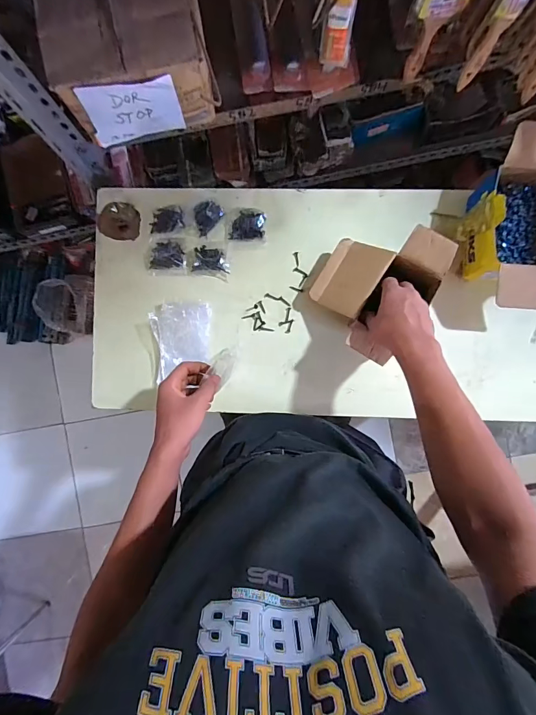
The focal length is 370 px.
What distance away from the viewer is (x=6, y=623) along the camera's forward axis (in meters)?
1.349

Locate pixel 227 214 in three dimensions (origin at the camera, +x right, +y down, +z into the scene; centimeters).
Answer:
(-7.1, -25.0, 67.4)

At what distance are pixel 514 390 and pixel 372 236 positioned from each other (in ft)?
1.203

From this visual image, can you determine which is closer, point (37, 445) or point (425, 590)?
point (425, 590)

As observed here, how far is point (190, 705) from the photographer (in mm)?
166

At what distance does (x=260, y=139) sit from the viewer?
0.827m

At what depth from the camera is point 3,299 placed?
140.6 cm

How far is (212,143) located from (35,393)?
1129mm

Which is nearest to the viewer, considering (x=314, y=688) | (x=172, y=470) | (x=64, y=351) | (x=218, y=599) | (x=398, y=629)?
(x=314, y=688)

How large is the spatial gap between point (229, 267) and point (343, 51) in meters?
0.331

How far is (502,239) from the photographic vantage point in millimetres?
620

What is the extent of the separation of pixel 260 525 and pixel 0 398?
151.6 centimetres

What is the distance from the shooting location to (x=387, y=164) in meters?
0.916

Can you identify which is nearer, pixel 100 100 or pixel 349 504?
pixel 349 504

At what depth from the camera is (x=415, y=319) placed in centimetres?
49.8

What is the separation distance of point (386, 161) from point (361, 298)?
510 mm

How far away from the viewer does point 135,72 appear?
20.26 inches

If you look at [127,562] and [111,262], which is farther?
[111,262]

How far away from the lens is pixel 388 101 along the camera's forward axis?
33.09 inches

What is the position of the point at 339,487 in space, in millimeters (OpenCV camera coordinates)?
(69, 126, 356)

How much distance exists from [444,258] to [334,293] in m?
0.166

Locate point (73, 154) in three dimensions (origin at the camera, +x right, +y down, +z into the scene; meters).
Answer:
(-0.322, -0.334, 0.633)

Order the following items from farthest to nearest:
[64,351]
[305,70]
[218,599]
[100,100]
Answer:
[64,351]
[305,70]
[100,100]
[218,599]
